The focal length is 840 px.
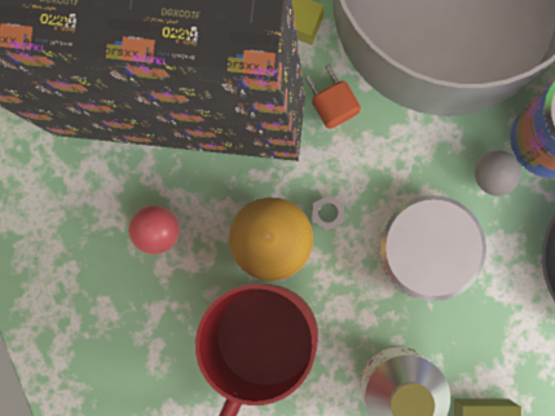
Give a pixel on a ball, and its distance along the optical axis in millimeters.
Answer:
(497, 173), 661 millimeters

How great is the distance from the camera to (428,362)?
59.6cm

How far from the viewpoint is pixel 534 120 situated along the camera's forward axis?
1.999 feet

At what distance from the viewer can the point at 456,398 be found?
2.241 feet

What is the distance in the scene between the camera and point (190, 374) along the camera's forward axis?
2.293 ft

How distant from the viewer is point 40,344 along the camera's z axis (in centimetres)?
70.9

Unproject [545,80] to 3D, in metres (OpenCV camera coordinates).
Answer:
(0.228, -0.109, 0.702)

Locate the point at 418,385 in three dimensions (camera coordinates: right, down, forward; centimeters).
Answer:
(9.5, 12.0, 55.7)

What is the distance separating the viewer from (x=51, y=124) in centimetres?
66.4

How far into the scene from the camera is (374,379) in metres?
0.595

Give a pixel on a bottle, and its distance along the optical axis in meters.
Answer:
(404, 393), 0.557 meters

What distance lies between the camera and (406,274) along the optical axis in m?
0.660
